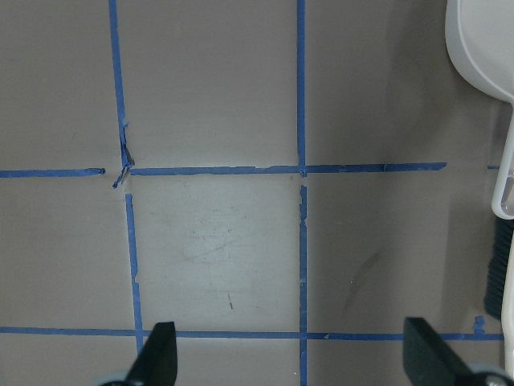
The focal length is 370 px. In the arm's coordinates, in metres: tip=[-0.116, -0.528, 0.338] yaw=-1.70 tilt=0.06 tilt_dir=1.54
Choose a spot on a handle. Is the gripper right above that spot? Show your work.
Handle: at (502, 204)
Going straight down, the gripper lands at: (286, 206)
Error right in the image: about 0.239 m
Error up in the image: about 0.011 m
Image right, in the arm's axes = (cos(yaw), sin(yaw)) = (cos(-1.70), sin(-1.70)) = (-0.129, -0.992)
Image up, in the arm's axes = (-sin(yaw), cos(yaw)) = (0.992, -0.129)
Move = error right * image right + error up * image up = 0.239 * (-0.129, -0.992) + 0.011 * (0.992, -0.129) = (-0.020, -0.239) m
Target = tip + move = (-0.116, -0.528) + (-0.020, -0.239) = (-0.136, -0.767) m
Length of the move = sqrt((-0.020)^2 + (-0.239)^2) = 0.240 m
Lined up (within 0.02 m)? 0.240 >= 0.02, so no
